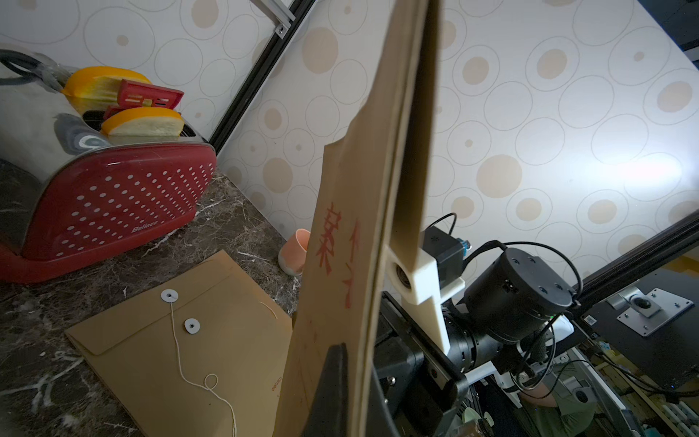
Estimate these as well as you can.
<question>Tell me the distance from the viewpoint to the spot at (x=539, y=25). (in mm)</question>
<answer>around 552 millimetres</answer>
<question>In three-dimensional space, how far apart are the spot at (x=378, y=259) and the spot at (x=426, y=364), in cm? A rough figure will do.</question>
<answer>around 15 centimetres</answer>
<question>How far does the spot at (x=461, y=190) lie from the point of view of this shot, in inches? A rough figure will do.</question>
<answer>around 26 inches</answer>
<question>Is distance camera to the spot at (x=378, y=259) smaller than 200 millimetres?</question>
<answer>yep</answer>
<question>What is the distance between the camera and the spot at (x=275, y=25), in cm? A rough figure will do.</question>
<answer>around 64 centimetres</answer>
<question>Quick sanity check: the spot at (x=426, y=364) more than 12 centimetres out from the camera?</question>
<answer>yep</answer>
